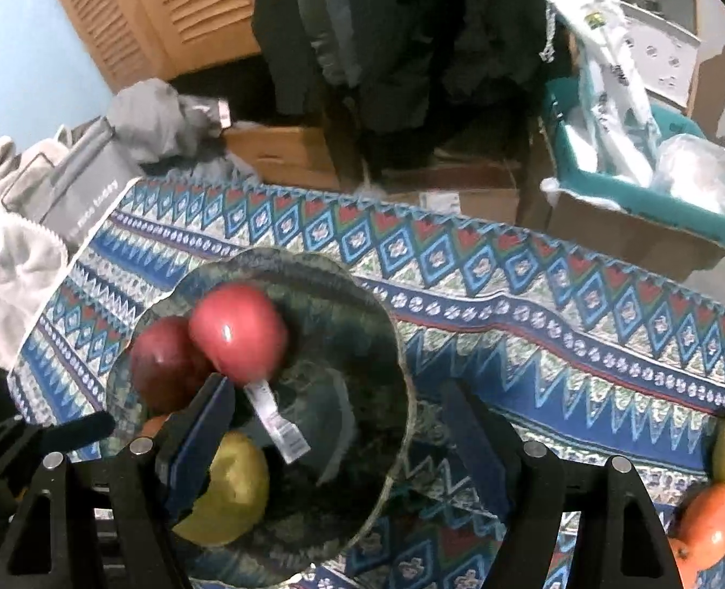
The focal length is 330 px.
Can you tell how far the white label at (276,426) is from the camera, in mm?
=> Roughly 221 mm.
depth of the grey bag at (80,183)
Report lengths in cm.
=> The depth is 36.4 cm.
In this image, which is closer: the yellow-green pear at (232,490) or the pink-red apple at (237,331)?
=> It looks like the yellow-green pear is nearer.
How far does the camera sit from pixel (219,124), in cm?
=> 75.9 cm or so.
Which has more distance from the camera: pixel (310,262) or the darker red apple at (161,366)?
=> That would be pixel (310,262).
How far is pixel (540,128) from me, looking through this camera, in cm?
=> I'd say 41.5 cm.
